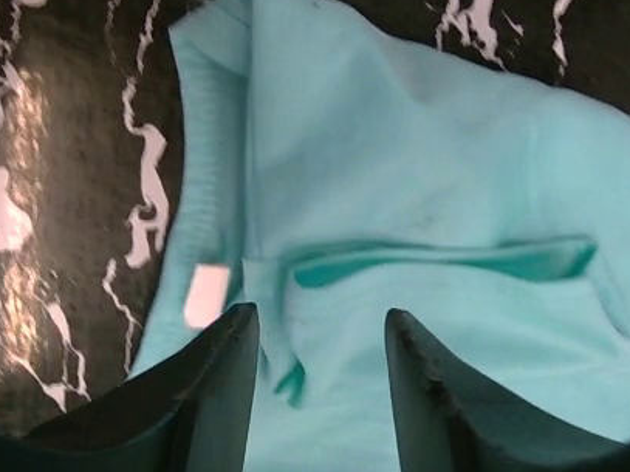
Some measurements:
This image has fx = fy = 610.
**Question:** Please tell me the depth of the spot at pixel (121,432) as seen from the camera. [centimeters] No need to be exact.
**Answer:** Depth: 7 cm.

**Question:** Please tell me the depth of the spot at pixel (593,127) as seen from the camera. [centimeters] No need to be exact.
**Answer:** Depth: 23 cm.

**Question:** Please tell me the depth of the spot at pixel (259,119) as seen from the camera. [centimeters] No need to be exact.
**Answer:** Depth: 20 cm.

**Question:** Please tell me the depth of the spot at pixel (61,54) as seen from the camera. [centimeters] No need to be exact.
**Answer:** Depth: 20 cm.

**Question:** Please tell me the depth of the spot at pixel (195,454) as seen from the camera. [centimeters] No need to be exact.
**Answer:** Depth: 9 cm.

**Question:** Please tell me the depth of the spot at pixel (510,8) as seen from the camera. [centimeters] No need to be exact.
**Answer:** Depth: 22 cm.

